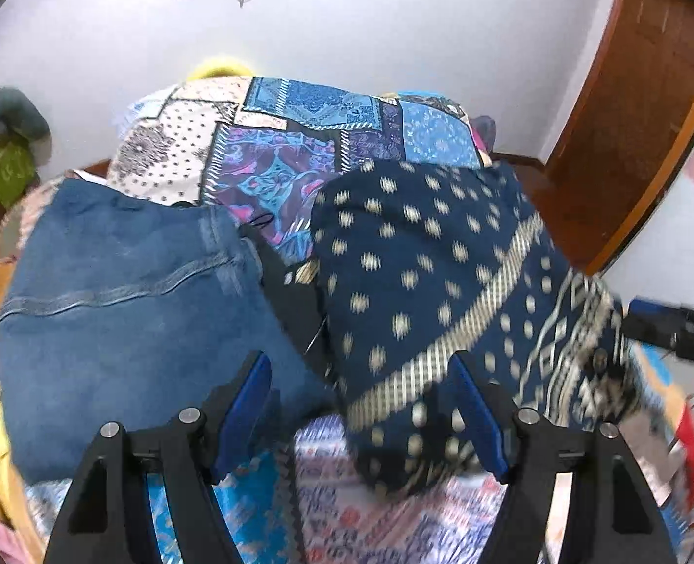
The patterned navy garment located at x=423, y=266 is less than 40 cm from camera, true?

yep

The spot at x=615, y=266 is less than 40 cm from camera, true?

nope

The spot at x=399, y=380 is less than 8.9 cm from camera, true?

nope

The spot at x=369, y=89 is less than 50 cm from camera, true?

nope

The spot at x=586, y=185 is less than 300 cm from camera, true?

yep

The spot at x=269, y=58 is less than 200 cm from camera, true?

yep

